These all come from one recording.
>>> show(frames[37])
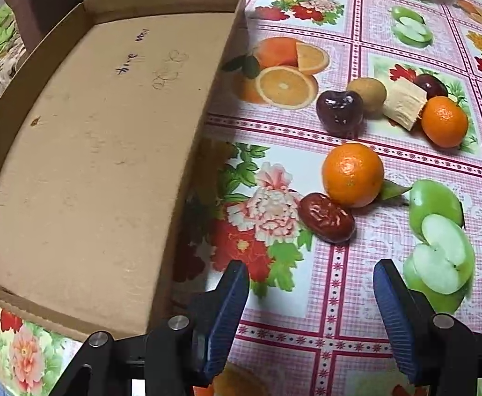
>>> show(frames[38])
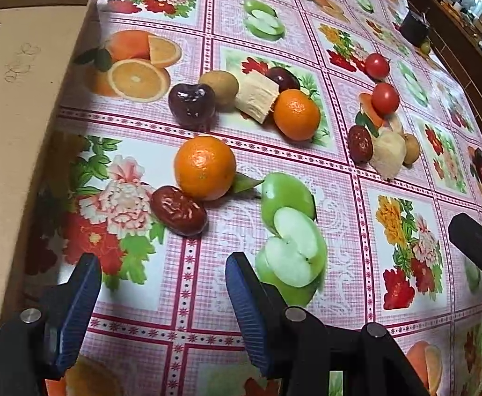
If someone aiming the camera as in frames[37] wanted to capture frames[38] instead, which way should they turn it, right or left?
right
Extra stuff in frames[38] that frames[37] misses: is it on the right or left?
right
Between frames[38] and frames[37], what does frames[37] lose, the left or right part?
right
